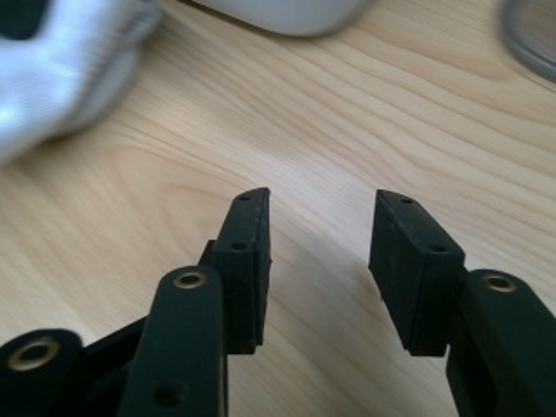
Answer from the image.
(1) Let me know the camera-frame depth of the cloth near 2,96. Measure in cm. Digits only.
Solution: 13.6
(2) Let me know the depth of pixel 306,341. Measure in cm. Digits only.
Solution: 11.0
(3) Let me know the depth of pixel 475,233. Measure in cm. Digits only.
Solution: 12.0
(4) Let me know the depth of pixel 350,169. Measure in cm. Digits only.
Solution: 13.6
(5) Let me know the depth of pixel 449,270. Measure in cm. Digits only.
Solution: 6.9
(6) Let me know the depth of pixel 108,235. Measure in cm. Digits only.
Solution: 13.2
